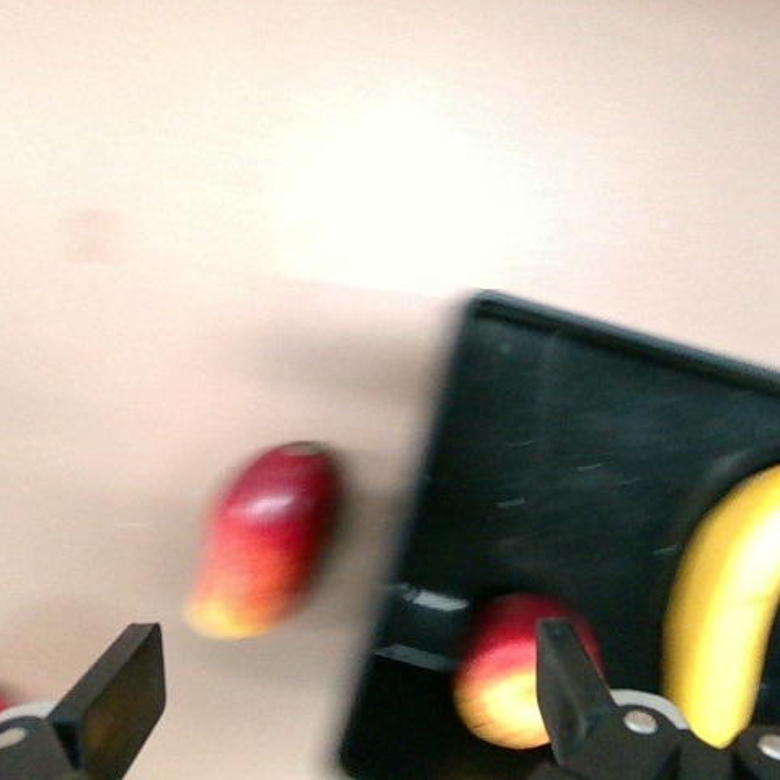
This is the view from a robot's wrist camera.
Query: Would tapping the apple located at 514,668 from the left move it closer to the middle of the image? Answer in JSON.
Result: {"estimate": "no"}
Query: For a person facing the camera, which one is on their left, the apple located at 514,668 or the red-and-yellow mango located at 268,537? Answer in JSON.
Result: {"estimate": "the apple"}
